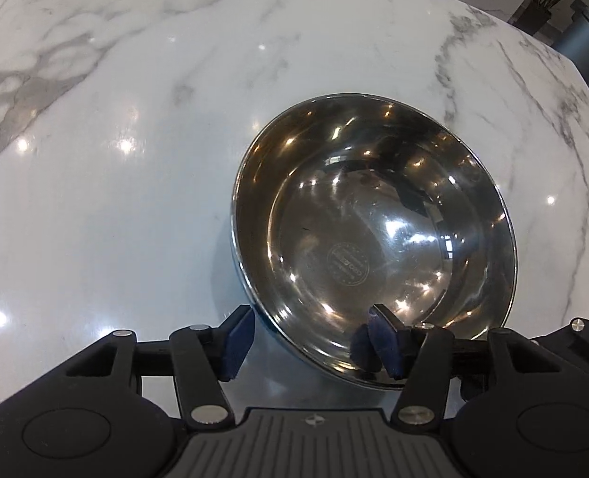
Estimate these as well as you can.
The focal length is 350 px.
I want to know how far the surface at (446, 191) is from the camera. I need it in centimeters. Just the number. 16.5
How far is the surface at (92, 168) from me, looking through this camera? I need it in centimeters. Just the number. 18.4
is the surface at (442, 349) more distant from the lens than the surface at (51, 2)
(Y/N) N
how far apart the surface at (92, 168) and the surface at (455, 228)
I need it in centimeters. Just the number. 20.7
Farther one, the surface at (569, 32) or the surface at (95, 12)? surface at (569, 32)
Straight-line distance, the surface at (569, 32) to the surface at (51, 2)? I need it in centimeters. Just the number. 195.3
